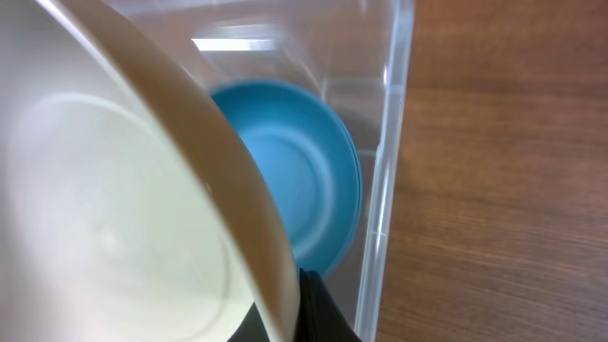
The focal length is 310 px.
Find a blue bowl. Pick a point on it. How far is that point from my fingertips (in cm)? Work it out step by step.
Where the fingertips would meet: pixel (300, 283), depth ~ 9.5 cm
Blue bowl: pixel (292, 132), depth ~ 28.6 cm
Ahead = object depth - fingertip depth = 28.6 - 9.5 = 19.1 cm
Right of the fingertips ~ -0.8 cm
Down from the fingertips ~ -7.0 cm
Straight-line distance = sqrt(ahead**2 + right**2 + down**2) = sqrt(19.1**2 + (-0.8)**2 + (-7.0)**2) = 20.4 cm
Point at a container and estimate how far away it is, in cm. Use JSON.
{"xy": [328, 46], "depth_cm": 31.4}
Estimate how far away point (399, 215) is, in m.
0.28
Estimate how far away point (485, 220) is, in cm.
25.9
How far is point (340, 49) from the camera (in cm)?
31.0
